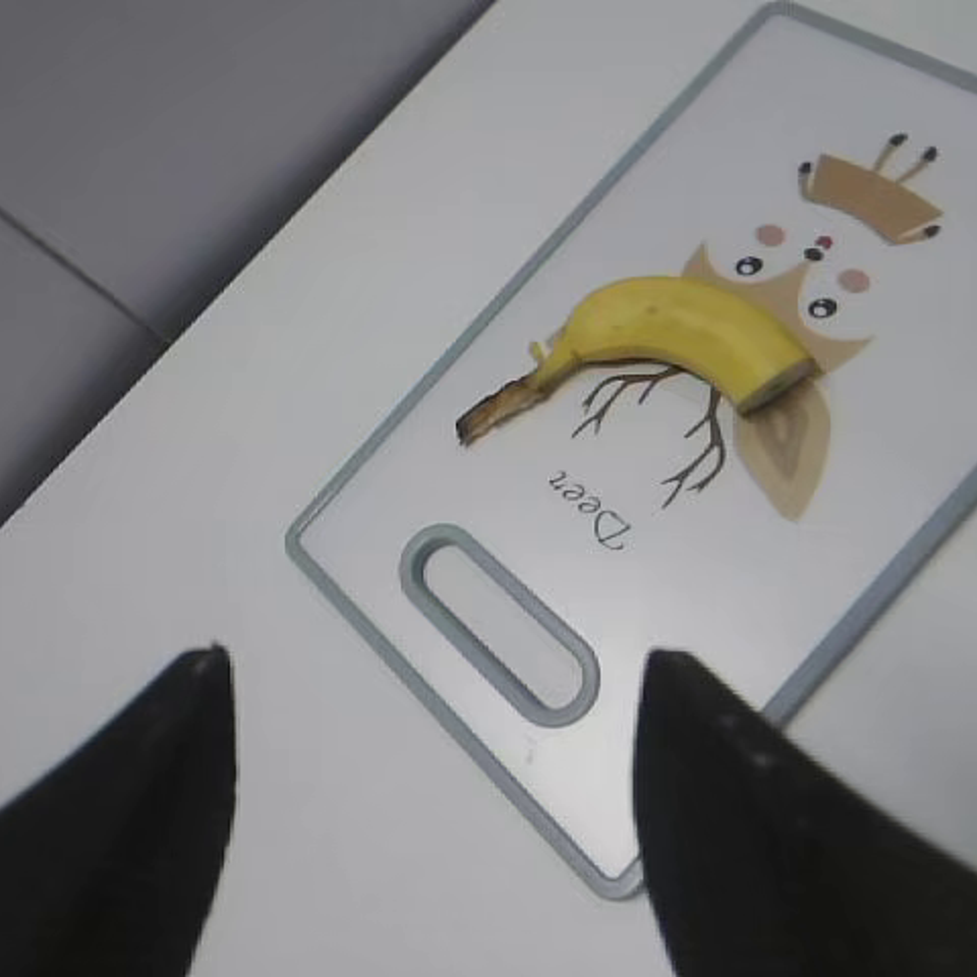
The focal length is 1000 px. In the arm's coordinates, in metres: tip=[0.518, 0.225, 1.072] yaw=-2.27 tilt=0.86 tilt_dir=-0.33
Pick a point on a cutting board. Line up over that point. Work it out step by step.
Cutting board: at (896, 263)
Spot straight below the gripper: (735, 860)
Offset right in the picture ≈ 0.097 m
Offset up in the picture ≈ 0.237 m
Picture right, in the arm's axes = (cos(yaw), sin(yaw)) = (cos(-2.27), sin(-2.27)) = (-0.644, -0.765)
Picture up, in the arm's axes = (-sin(yaw), cos(yaw)) = (0.765, -0.644)
Move = offset right × picture right + offset up × picture up = 0.097 × (-0.644, -0.765) + 0.237 × (0.765, -0.644) = (0.119, -0.227) m
Goal = tip + move = (0.518, 0.225) + (0.119, -0.227) = (0.637, -0.002) m
Length of the move = √(0.119² + (-0.227)²) = 0.256 m
Lined up to begin with (within 0.02 m)? 0.256 ≥ 0.02, so no
